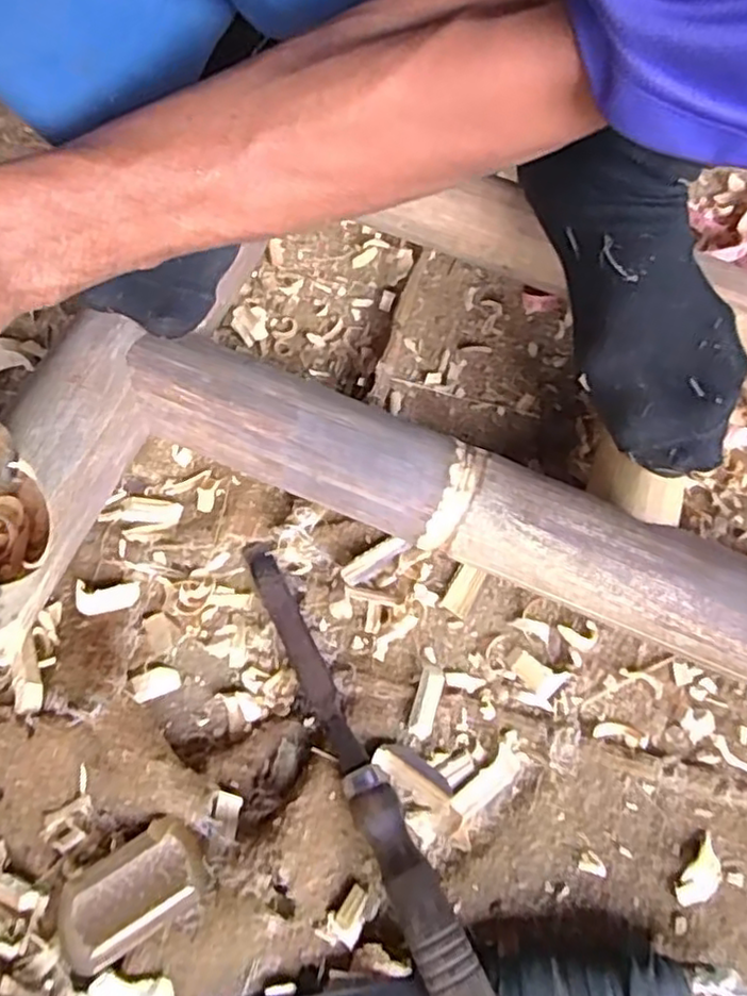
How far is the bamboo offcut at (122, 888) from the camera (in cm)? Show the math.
Edge pixels: (59, 944), (199, 844)
True span ≈ 7.9 cm
Span in the image = √((199 − 59)² + (944 − 844)²) = 172 px
Focal length ≈ 720 px
Depth = focal length × true span / span in the image = 720 × 7.9 / 172 = 33.1 cm
